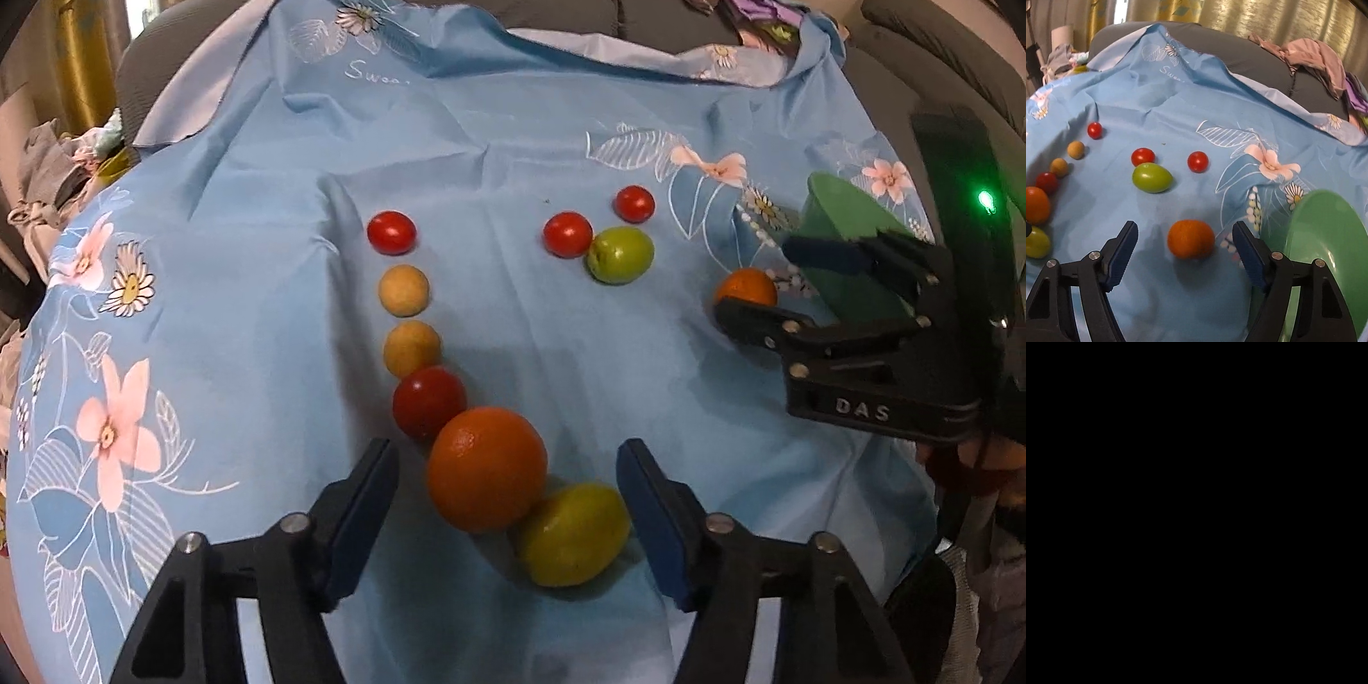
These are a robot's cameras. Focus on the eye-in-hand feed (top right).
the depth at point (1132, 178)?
roughly 16.9 cm
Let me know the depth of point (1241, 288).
roughly 10.3 cm
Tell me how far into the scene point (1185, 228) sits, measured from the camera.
roughly 12.6 cm
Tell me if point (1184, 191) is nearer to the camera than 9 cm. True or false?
false
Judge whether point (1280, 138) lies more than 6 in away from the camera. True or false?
true
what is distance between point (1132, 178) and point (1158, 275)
roughly 10.5 cm
